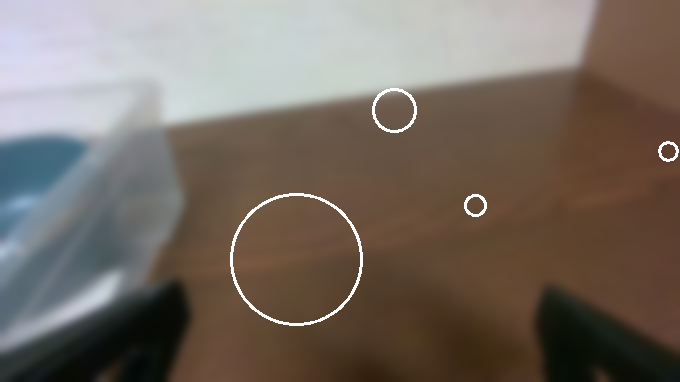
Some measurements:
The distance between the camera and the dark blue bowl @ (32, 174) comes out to 34.9 cm.
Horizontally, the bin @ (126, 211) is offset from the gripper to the left.
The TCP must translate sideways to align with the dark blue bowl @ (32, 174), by 31.6 cm left.
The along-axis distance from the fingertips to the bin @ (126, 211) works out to 17.8 cm.
